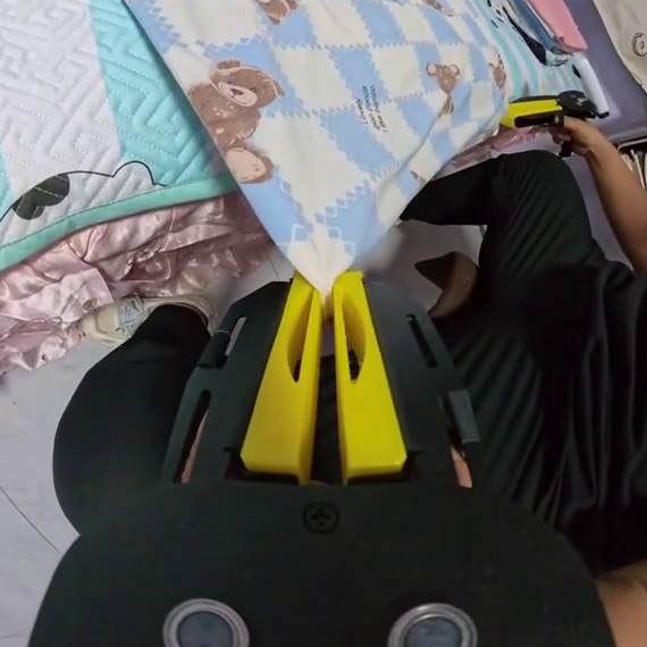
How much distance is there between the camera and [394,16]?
0.288 metres

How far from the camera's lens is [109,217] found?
229mm

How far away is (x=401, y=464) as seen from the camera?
0.218 feet

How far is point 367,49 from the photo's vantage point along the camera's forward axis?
272mm

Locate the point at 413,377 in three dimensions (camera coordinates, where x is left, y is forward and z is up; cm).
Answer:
(-2.4, 8.3, -1.5)

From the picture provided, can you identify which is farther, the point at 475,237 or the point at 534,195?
the point at 475,237

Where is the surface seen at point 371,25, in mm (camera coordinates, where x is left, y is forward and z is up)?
(-58, 271, 354)

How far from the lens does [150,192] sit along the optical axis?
0.763 ft

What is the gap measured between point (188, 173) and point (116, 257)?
0.139 metres

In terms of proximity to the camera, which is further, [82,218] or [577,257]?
[577,257]

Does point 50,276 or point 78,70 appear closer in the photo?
point 78,70

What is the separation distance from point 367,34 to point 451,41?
205 mm

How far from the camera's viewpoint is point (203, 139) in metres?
0.231

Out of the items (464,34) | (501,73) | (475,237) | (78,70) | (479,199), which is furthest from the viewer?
(475,237)

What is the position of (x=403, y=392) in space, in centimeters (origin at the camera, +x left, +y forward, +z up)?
(-2.0, 8.0, -1.8)

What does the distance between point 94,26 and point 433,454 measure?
0.339 m

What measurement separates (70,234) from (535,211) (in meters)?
0.683

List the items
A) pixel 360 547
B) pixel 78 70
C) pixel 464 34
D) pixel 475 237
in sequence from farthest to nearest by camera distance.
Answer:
pixel 475 237, pixel 464 34, pixel 78 70, pixel 360 547

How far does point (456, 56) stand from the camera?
36.2 cm

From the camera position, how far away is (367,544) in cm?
4.9

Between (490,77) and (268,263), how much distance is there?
74.0cm

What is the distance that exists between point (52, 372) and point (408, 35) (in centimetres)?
113.0

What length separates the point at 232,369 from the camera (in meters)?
0.084
